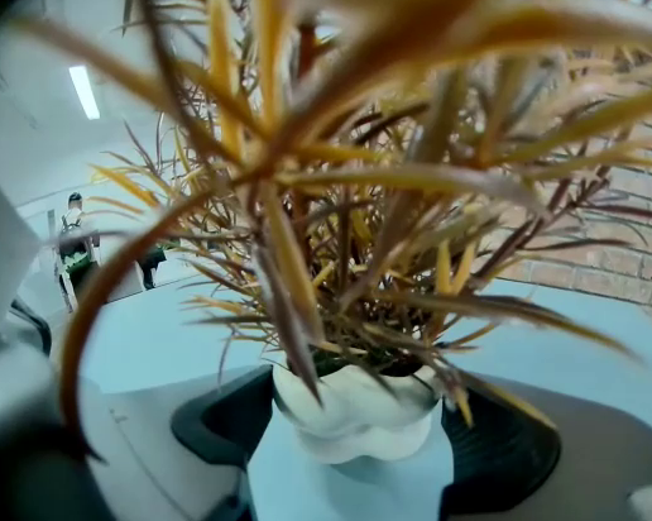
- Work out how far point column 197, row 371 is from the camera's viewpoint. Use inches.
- 6.8 inches
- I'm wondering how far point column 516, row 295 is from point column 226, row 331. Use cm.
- 48.7 centimetres
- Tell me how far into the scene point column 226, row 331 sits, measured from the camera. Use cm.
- 24.7 centimetres
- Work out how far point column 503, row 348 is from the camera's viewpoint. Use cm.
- 14.1 centimetres
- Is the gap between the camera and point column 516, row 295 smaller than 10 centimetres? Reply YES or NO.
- NO
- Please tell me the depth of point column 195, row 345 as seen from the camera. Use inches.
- 8.6 inches
